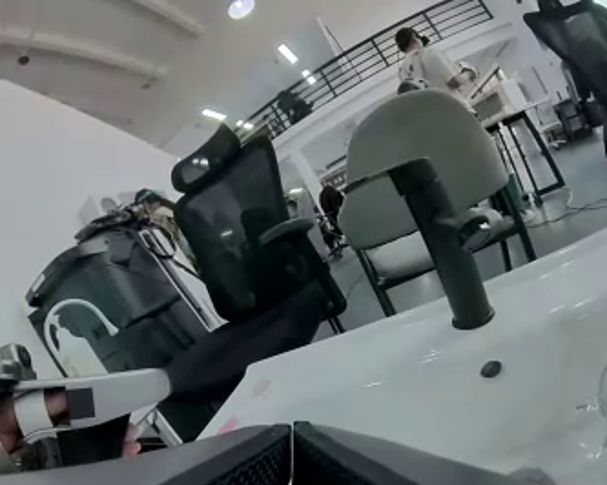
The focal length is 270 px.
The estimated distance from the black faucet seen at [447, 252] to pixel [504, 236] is 621 millimeters.
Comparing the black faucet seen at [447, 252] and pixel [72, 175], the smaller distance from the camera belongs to the black faucet seen at [447, 252].
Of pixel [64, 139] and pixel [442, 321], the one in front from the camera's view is pixel [442, 321].
